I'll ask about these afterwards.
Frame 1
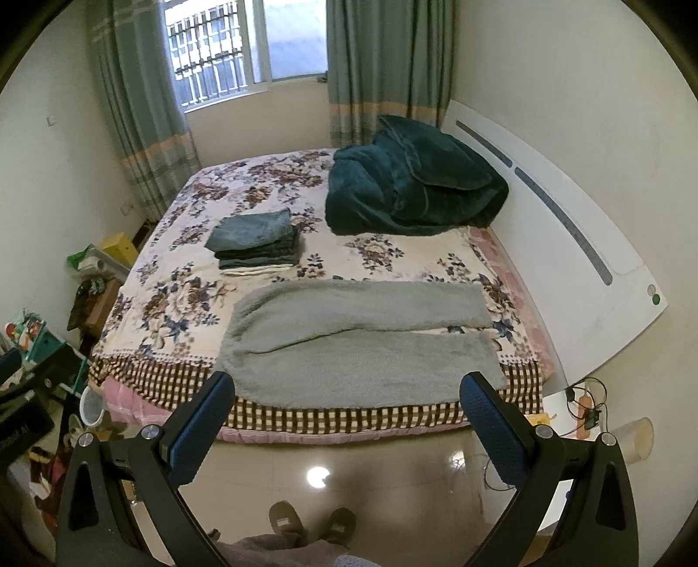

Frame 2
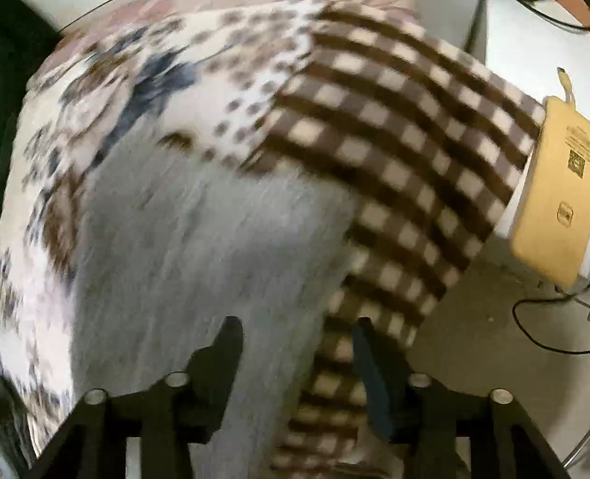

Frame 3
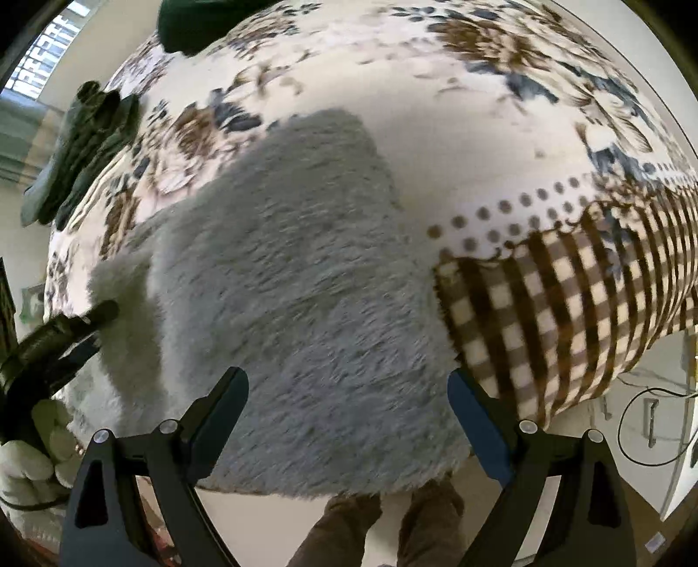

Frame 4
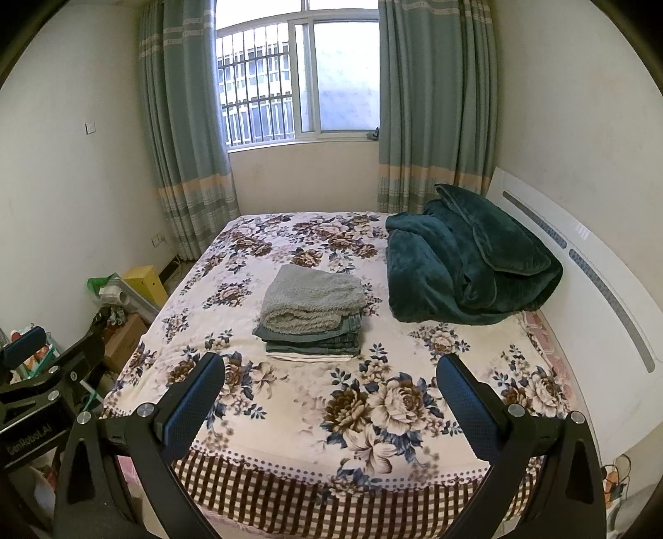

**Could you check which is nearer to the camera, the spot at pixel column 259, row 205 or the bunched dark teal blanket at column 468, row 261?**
the bunched dark teal blanket at column 468, row 261

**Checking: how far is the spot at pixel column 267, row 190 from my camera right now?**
209.2 cm

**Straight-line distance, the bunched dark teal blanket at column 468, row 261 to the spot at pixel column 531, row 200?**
78.6 cm

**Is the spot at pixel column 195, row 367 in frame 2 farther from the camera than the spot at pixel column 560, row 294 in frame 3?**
no

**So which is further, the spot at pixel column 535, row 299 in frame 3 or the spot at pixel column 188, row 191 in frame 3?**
the spot at pixel column 188, row 191 in frame 3

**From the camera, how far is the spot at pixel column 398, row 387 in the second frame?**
7.0 cm

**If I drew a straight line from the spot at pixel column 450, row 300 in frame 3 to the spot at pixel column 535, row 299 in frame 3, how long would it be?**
7.4 cm

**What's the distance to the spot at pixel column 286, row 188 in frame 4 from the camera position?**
206.5 cm

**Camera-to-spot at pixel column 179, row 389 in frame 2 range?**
6.6 cm

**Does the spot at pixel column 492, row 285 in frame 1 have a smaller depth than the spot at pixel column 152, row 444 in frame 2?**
no

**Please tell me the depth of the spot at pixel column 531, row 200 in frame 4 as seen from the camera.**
113.7 cm

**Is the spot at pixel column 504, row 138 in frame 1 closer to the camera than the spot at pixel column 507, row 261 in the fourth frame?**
no

